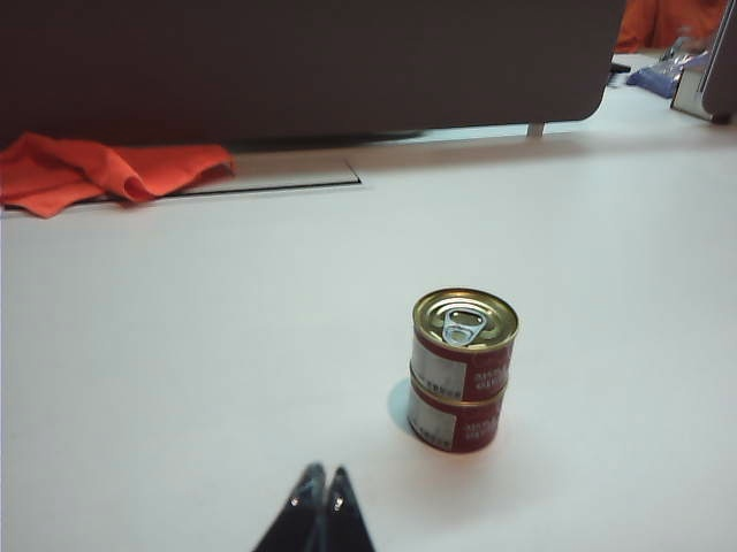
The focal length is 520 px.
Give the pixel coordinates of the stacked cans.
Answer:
(463, 370)

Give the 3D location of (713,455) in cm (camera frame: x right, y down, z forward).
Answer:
(18.6, 9.9, 29.1)

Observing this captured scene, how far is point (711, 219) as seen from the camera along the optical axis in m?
0.569

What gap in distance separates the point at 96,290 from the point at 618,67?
1317mm

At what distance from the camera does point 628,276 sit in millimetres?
457

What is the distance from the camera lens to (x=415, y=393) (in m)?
0.282

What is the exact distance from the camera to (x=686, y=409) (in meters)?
0.320

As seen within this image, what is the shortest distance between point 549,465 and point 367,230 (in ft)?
0.983

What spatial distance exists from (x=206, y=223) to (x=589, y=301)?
0.363m

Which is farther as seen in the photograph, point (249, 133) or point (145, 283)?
point (249, 133)

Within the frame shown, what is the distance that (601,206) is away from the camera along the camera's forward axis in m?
0.588

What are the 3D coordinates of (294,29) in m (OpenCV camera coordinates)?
(-0.101, -0.298, 0.630)

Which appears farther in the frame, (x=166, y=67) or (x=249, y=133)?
(x=249, y=133)

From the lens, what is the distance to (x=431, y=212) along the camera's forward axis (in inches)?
22.13

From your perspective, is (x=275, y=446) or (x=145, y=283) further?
(x=145, y=283)

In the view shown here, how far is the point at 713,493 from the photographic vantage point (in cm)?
26.9

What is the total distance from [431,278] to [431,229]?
0.097 m

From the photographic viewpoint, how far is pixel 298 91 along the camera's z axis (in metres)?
0.672
